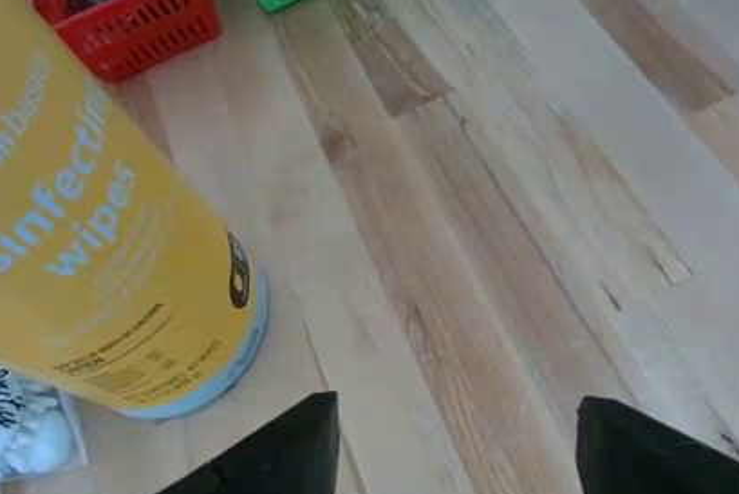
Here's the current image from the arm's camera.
Operator: lateral delta fingertips to the yellow label near (x=26, y=239)
(in metres) Reply in plain English.
Robot: Measured sideways from the fingers, the position of the yellow label near (x=26, y=239) is 0.120 m left.
Operator: remaining TCP advance to the yellow label near (x=26, y=239) in metres? Reply in plain English.
Robot: The along-axis distance from the fingertips to the yellow label near (x=26, y=239) works out to 0.071 m.
Operator: What vertical offset, in the gripper frame, lies between the yellow label near (x=26, y=239) and the gripper's approach axis in metres? Reply in plain English.
Robot: To bring the jaws onto the yellow label near (x=26, y=239) vertically in the wrist view, the gripper should travel 0.016 m up.
